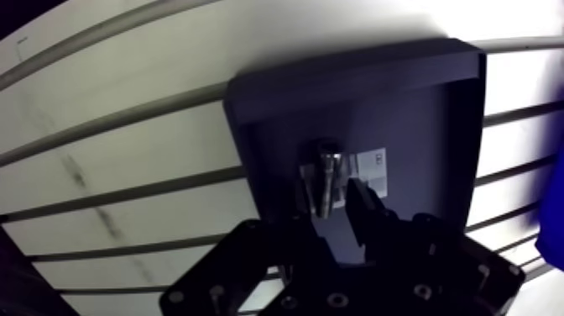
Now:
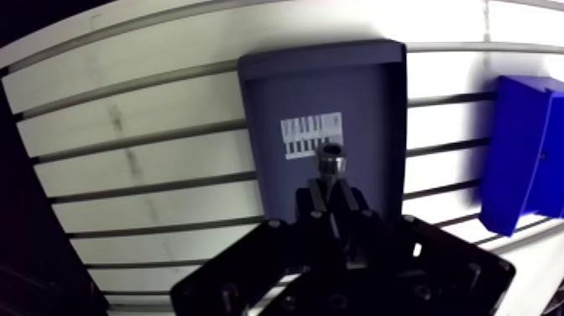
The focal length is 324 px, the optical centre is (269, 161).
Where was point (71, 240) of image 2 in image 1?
[62, 297]
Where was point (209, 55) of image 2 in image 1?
[184, 80]
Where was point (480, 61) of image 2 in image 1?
[556, 62]
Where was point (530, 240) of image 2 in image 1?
out of view
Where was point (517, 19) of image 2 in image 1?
out of view
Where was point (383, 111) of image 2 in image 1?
[442, 140]
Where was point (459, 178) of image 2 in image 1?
[518, 204]
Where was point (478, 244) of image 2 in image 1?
[527, 265]
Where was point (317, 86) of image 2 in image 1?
[352, 115]
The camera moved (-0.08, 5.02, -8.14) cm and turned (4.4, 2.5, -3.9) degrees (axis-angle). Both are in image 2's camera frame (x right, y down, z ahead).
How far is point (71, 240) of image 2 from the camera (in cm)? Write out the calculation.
Match in image 1: (62, 297)
Lens distortion: too large to triangulate
Estimated depth ≈ 32.1 cm
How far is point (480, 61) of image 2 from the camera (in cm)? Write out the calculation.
Match in image 1: (556, 62)
Lens distortion: too large to triangulate
Estimated depth ≈ 24.5 cm
